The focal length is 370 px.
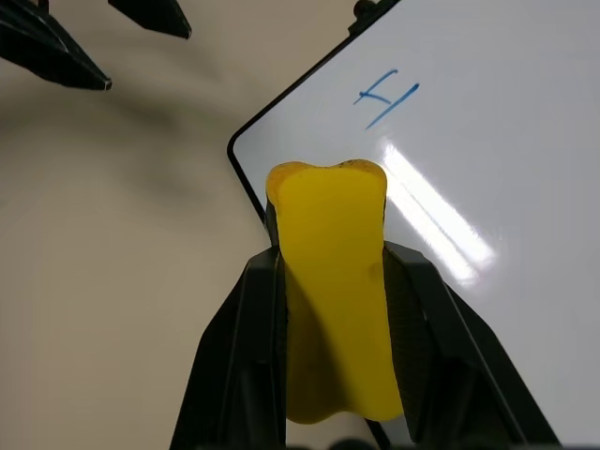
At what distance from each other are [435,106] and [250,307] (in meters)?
0.156

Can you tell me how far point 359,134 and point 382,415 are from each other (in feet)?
0.476

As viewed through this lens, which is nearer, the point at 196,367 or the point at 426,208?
the point at 196,367

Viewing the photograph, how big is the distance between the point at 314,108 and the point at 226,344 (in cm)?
17.8

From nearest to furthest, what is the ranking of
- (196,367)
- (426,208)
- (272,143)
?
(196,367)
(426,208)
(272,143)

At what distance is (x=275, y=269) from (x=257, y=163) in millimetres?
149

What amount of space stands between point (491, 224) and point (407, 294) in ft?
0.327

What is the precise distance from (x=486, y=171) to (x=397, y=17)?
10.9 centimetres

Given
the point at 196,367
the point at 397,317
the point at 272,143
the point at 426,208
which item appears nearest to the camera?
the point at 196,367

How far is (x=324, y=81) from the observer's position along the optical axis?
0.722 feet

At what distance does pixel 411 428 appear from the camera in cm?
7.6

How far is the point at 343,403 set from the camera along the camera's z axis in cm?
9.0

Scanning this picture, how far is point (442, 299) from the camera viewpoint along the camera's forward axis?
7.1 cm

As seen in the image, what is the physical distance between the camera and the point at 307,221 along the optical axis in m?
0.094

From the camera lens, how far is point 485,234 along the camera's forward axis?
0.156m

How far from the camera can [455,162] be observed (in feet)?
0.560

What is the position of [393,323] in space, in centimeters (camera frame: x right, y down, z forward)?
(2.3, 2.4, 8.8)

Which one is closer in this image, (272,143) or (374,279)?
(374,279)

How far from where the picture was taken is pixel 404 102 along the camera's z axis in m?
0.192

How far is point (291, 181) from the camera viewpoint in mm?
96

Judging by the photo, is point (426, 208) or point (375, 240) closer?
point (375, 240)

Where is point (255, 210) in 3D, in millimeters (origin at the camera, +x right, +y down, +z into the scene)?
(-23, -8, 217)

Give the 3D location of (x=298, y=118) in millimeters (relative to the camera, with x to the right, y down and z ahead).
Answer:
(2, -63, 220)
